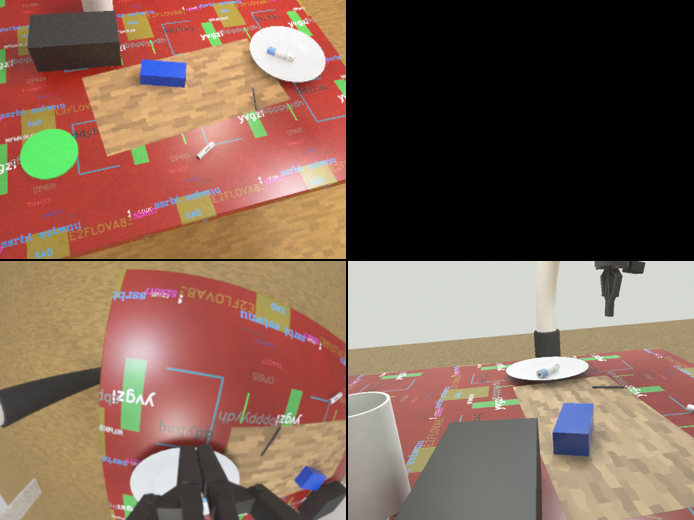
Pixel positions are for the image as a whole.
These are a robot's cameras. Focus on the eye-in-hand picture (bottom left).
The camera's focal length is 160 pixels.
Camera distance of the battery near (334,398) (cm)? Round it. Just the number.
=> 19
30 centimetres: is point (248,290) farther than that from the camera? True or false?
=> False
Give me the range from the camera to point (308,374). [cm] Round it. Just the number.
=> 19
